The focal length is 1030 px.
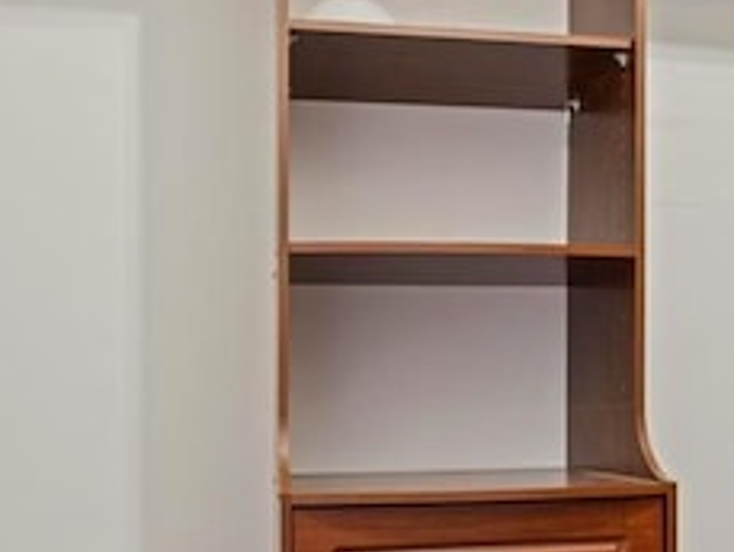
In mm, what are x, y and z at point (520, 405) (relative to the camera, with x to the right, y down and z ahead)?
(301, 255, 1978)

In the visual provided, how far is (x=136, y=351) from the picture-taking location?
1.93m

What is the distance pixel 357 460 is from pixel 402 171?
21.9 inches

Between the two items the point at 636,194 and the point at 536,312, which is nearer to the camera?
the point at 636,194

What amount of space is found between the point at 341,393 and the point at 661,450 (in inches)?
26.1

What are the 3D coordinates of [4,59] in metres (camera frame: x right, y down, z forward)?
(-0.65, -0.38, 1.96)

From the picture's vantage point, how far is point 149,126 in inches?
77.9

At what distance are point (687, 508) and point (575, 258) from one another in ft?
2.21

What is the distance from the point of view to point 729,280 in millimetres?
2087

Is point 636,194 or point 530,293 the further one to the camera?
point 530,293

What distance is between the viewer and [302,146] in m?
1.99

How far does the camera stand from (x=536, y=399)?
1.98 m

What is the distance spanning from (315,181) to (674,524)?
2.99ft

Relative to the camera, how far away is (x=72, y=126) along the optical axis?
196cm

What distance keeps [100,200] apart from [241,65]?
364 mm

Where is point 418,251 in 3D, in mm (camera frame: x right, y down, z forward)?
(82, -33, 1620)

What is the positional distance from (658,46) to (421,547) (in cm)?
119

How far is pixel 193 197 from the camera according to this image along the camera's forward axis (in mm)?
1972

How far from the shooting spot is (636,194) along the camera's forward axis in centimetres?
165

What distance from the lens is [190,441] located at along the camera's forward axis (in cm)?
192
